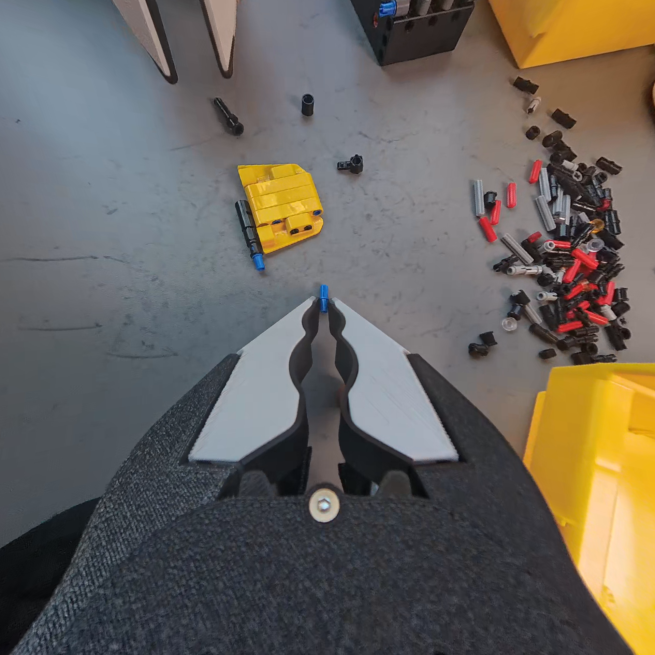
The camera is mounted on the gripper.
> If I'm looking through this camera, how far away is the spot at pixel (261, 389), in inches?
3.2in
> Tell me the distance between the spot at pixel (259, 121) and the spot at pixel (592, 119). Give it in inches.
9.2in
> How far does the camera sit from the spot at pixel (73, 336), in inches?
5.5in
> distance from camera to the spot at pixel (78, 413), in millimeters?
134mm
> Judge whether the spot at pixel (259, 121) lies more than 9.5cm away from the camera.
Yes
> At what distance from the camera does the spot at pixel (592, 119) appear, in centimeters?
19.7cm
